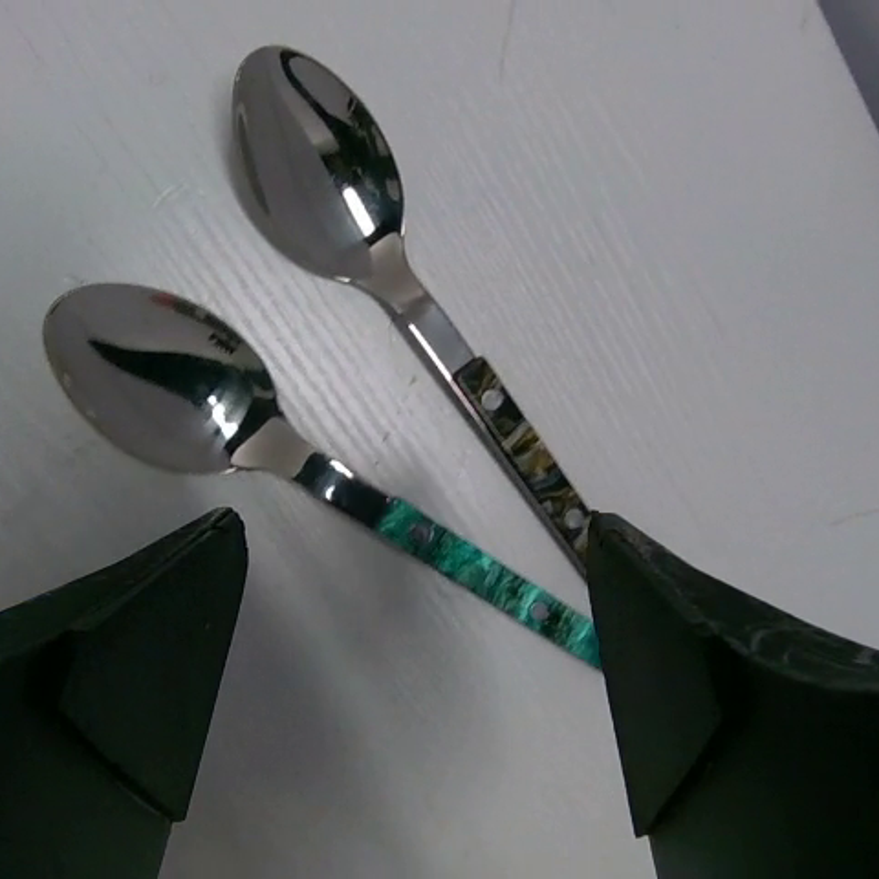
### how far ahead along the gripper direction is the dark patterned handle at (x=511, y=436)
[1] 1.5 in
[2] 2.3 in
2

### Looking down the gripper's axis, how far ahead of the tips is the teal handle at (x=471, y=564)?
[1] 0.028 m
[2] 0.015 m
1

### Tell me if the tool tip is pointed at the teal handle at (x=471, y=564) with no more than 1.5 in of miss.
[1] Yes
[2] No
2

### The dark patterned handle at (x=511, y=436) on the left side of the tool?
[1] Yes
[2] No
2

